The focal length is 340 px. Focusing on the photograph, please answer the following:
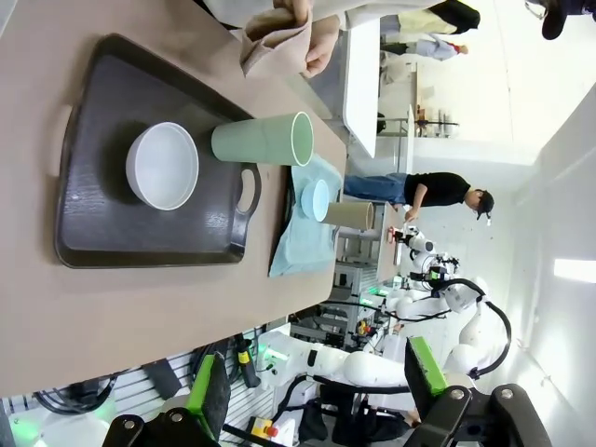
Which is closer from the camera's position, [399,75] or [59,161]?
[59,161]

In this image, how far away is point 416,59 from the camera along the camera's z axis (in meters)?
3.20

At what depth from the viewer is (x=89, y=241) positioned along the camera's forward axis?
0.40 meters

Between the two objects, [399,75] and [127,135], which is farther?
[399,75]

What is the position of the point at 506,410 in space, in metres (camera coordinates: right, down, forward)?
(0.064, 0.054, 0.077)

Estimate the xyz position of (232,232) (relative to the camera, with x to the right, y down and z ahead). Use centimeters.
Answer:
(-12.7, 0.3, 70.7)

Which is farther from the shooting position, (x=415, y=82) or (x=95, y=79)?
(x=415, y=82)

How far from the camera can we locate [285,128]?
496 mm

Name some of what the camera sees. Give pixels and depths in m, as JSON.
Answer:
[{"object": "tray", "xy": [103, 224], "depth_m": 0.416}]

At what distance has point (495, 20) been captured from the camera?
9.033 ft

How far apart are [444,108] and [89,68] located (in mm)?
3623

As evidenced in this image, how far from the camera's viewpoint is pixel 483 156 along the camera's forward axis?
124.20 inches

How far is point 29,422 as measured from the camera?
0.36 metres

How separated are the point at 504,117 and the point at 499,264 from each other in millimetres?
1789

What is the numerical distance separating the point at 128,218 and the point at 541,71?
13.413 feet

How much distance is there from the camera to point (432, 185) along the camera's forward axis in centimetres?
229.1

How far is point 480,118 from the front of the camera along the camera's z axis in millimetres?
3110

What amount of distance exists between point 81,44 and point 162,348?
20.25 inches
